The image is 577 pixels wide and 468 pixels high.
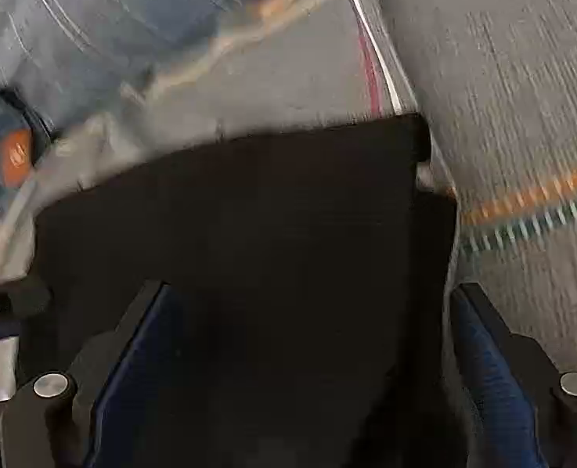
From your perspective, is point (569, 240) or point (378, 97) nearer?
point (569, 240)

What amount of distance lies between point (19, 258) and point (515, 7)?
45.2 centimetres

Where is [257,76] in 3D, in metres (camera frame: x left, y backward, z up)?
(0.019, -0.278, 0.094)

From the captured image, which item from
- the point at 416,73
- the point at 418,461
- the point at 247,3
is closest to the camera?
the point at 418,461

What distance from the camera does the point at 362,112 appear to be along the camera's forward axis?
0.198 m

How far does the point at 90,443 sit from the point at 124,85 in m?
0.513

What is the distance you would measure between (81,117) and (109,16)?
15.6cm

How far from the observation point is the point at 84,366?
0.087 metres

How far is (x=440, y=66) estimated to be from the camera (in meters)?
0.177

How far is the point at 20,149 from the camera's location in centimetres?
57.6

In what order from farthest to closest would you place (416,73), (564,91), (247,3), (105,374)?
(247,3) > (416,73) > (564,91) > (105,374)

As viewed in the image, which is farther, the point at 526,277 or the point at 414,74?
the point at 414,74

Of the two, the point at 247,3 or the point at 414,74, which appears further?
the point at 247,3

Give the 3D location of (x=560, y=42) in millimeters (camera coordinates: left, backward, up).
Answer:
(-97, -142, 65)

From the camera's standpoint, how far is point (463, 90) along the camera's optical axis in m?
0.163

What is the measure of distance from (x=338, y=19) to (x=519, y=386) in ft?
0.744

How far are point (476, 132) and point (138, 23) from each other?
417 millimetres

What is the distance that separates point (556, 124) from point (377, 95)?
0.272 feet

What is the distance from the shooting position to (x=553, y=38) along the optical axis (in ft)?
0.474

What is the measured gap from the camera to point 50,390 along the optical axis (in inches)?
2.98

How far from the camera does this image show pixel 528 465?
0.066 metres

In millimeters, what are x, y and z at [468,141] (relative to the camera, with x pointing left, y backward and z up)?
(-60, -152, 30)

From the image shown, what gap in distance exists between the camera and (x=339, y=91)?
215 mm
